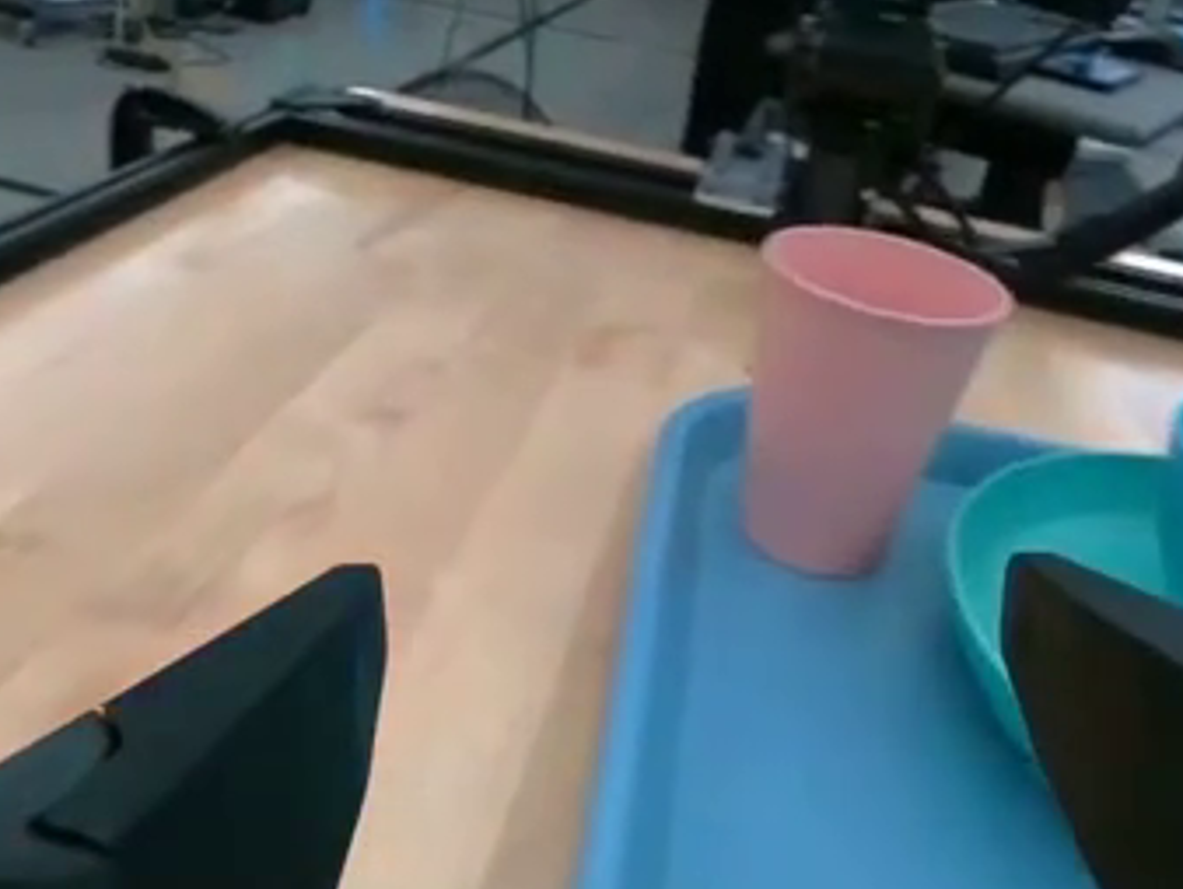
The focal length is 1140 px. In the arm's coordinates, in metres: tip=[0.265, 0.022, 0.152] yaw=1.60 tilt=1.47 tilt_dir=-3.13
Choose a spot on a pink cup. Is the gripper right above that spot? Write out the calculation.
Pink cup: at (869, 386)
Going straight down, the gripper lands: below the picture
Gap right in the picture: about 0.099 m
Gap up in the picture: about 0.250 m
Picture right, in the arm's axes = (cos(yaw), sin(yaw)) = (cos(1.60), sin(1.60)) = (-0.029, 1.000)
Picture up, in the arm's axes = (-sin(yaw), cos(yaw)) = (-1.000, -0.029)
Move = gap right * picture right + gap up * picture up = 0.099 * (-0.029, 1.000) + 0.250 * (-1.000, -0.029) = (-0.253, 0.092) m
Target = tip + move = (0.265, 0.022) + (-0.253, 0.092) = (0.012, 0.114) m
Length of the move = sqrt((-0.253)^2 + 0.092^2) = 0.269 m
Lined up (within 0.02 m)? 0.269 >= 0.02, so no
